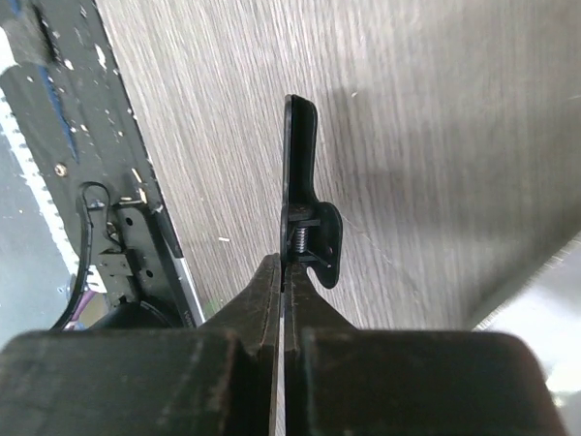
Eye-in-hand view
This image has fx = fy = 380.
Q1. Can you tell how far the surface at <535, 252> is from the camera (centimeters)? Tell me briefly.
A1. Maybe 16.8 cm.

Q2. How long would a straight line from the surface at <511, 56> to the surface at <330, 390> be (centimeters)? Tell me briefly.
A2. Best guess: 15.9 cm.

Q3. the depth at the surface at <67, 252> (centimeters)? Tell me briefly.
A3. Roughly 30.8 cm.

